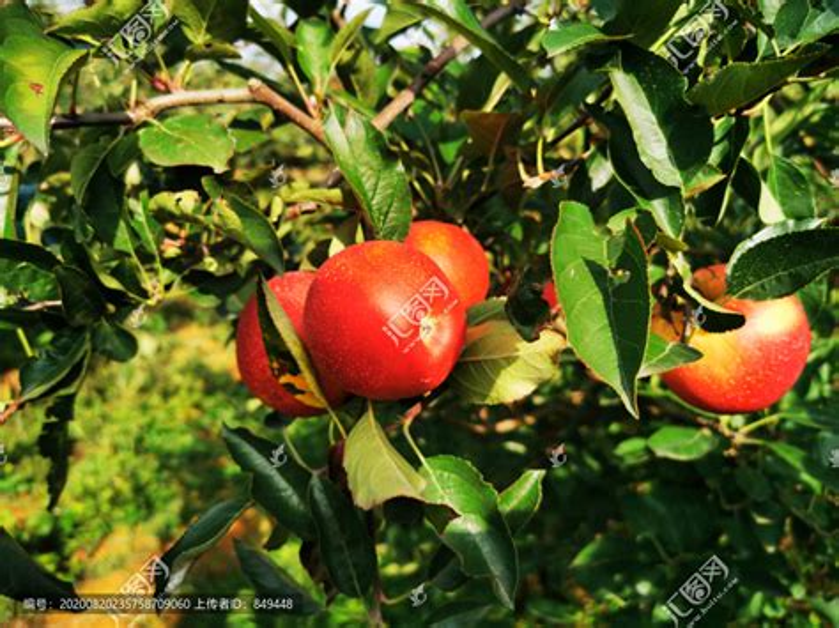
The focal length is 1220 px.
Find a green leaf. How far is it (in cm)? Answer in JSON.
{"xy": [602, 298], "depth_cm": 49.1}
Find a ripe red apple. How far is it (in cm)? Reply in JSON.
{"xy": [384, 321], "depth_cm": 53.9}
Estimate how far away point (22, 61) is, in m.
0.569
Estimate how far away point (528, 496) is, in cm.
59.1
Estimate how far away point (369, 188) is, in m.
0.587
